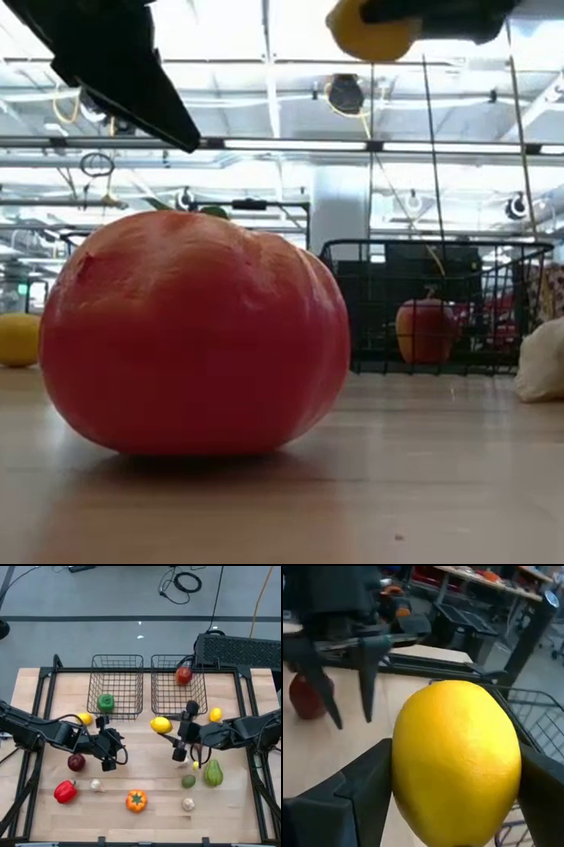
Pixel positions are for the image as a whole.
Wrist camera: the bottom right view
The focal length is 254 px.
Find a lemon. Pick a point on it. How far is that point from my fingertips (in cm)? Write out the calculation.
Where the fingertips would meet: pixel (458, 751), depth ≈ 10.9 cm
Lemon: pixel (455, 760), depth ≈ 8.1 cm
Forward = object depth - fingertip depth = 8.1 - 10.9 = -2.8 cm
Right of the fingertips ≈ -0.4 cm
Down from the fingertips ≈ -0.2 cm
Distance = sqrt(forward^2 + right^2 + down^2) = sqrt((-2.8)^2 + (-0.4)^2 + (-0.2)^2) = 2.8 cm
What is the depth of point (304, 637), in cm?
21.4
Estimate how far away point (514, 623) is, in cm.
403.1
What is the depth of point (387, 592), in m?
2.034
